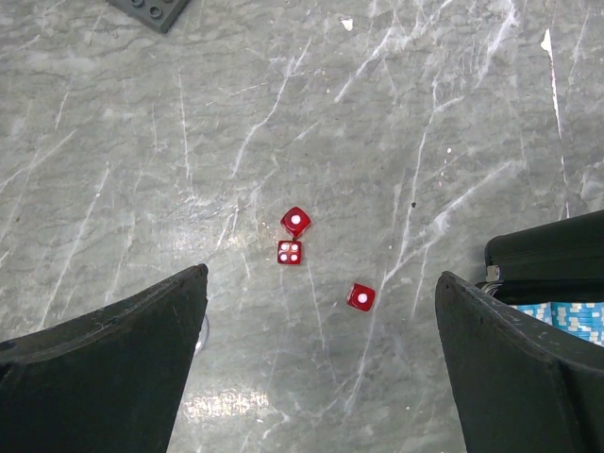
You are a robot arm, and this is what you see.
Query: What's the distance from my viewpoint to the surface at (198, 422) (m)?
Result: 0.307
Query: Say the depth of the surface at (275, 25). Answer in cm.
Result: 33.8
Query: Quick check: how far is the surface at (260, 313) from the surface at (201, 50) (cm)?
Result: 21.5
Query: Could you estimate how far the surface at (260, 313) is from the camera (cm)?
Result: 31.5
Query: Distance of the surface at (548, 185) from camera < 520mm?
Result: Yes.
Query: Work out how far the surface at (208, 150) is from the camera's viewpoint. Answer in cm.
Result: 32.7
